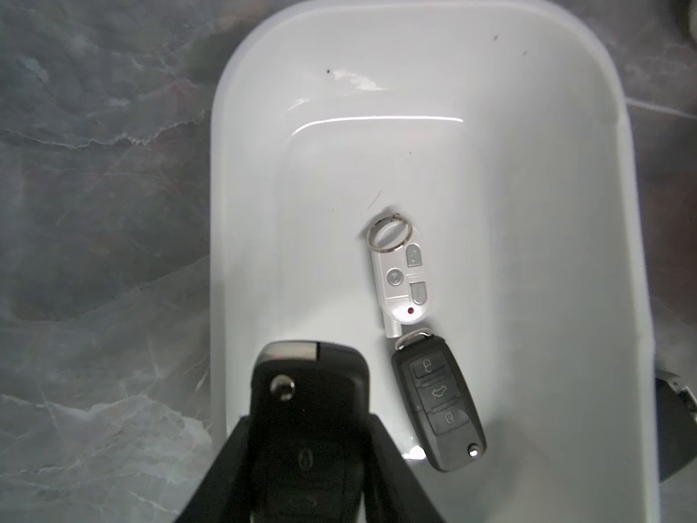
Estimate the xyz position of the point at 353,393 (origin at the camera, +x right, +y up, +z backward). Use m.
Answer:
(0.001, -0.031, -0.075)

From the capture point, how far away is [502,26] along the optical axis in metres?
0.137

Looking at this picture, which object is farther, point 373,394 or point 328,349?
point 373,394

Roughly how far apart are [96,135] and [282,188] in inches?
4.89

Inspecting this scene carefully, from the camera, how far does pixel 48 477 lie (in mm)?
152

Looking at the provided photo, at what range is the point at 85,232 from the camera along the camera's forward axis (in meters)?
0.163

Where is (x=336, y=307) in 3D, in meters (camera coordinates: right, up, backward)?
(-0.009, -0.026, -0.174)

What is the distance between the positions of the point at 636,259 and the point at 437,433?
0.113 metres

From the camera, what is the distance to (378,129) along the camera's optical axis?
0.183 metres

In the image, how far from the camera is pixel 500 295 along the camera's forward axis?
0.616 ft

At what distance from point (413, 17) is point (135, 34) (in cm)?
17.7

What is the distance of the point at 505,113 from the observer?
175 millimetres

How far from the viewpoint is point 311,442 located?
0.074 metres

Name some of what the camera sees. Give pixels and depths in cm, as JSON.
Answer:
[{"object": "silver fob", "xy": [399, 276], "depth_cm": 17.4}, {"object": "black car key", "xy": [438, 403], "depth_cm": 16.2}]

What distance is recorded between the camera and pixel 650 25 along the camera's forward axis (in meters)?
0.213

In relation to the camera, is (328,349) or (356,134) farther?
(356,134)

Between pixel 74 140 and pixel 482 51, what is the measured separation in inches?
9.41
